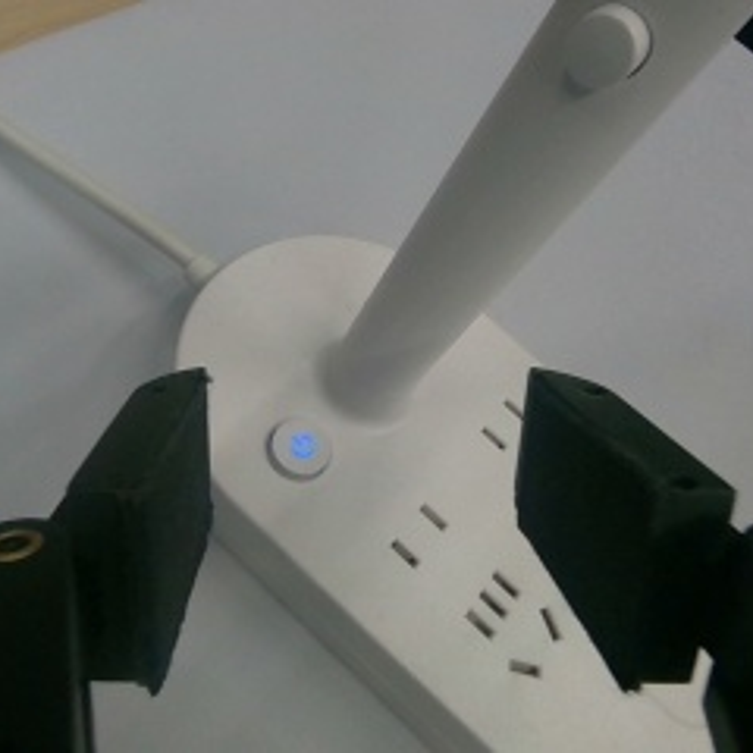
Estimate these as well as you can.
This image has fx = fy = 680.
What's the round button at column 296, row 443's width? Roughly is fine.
16 millimeters
